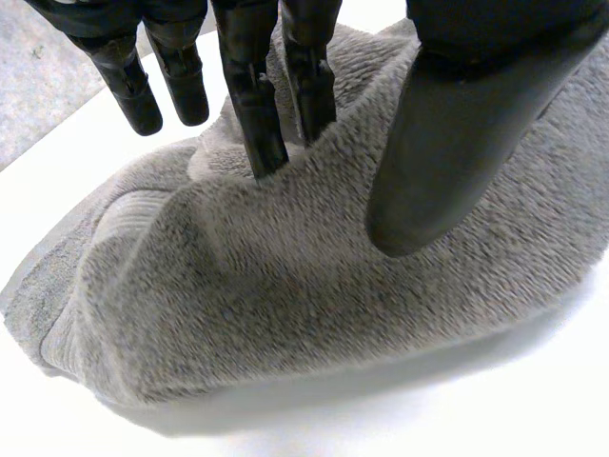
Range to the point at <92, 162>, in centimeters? 47.1 cm
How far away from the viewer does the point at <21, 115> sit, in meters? 0.628 m
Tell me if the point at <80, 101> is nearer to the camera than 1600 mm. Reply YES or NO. YES
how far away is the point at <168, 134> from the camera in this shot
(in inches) 17.7 in
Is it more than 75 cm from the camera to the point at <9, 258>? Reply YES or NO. NO
